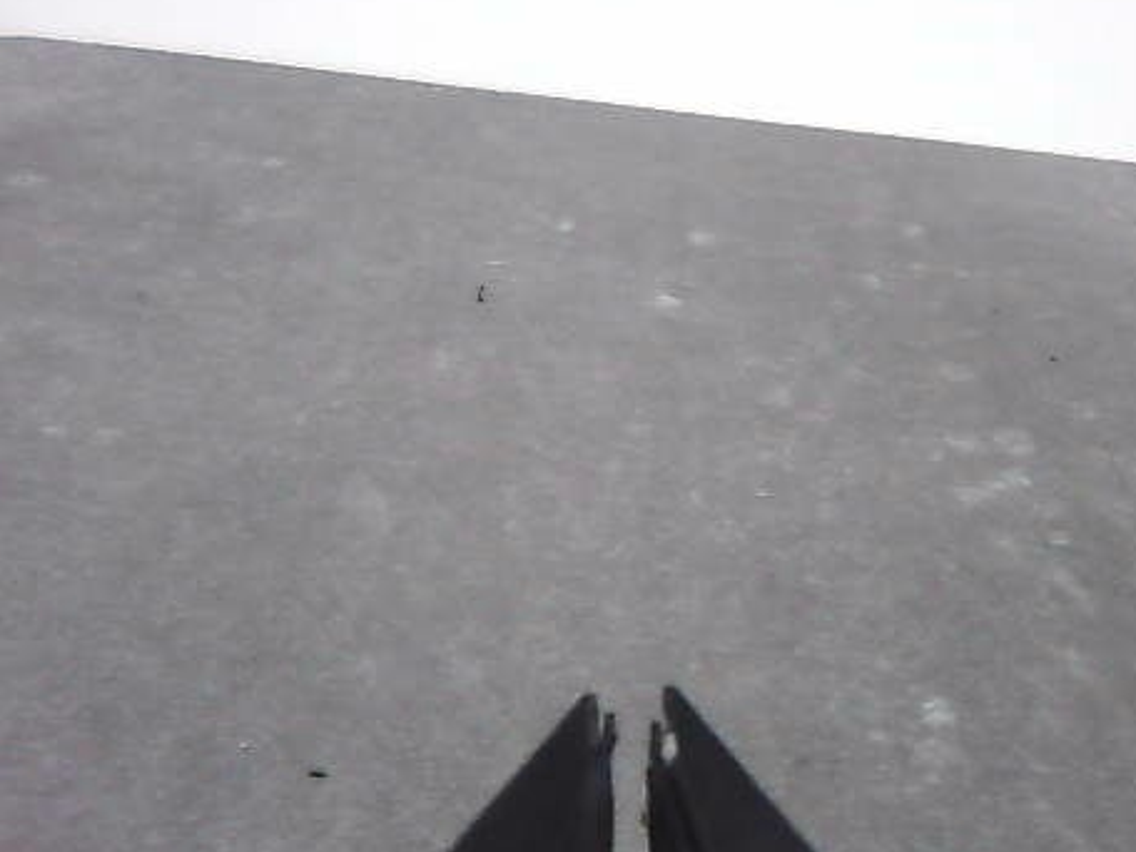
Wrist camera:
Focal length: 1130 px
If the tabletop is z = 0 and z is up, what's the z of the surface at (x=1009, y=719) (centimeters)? 0.0cm
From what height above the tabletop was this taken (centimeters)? 20.4cm
